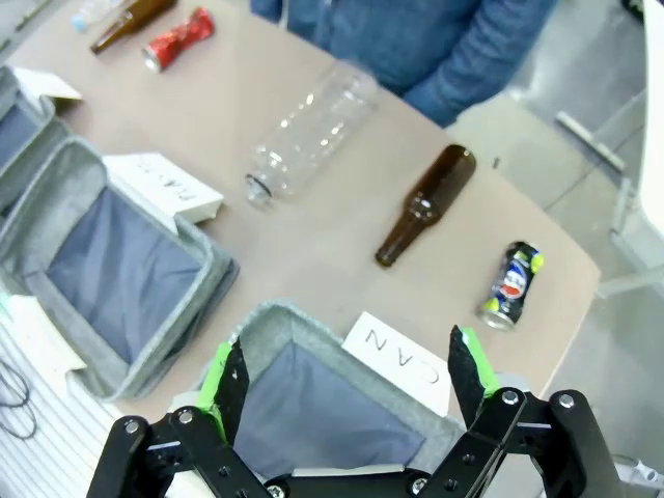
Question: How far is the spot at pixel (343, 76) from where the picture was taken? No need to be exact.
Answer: 0.55 metres, roughly.

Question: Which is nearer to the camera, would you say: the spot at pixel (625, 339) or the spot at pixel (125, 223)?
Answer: The spot at pixel (125, 223) is closest.

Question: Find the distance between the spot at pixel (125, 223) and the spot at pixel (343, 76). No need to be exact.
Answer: Somewhere around 0.39 metres.

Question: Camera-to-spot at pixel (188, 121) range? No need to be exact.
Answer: The camera is 0.51 metres from the spot at pixel (188, 121).

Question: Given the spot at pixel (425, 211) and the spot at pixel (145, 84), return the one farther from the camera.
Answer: That's the spot at pixel (145, 84).

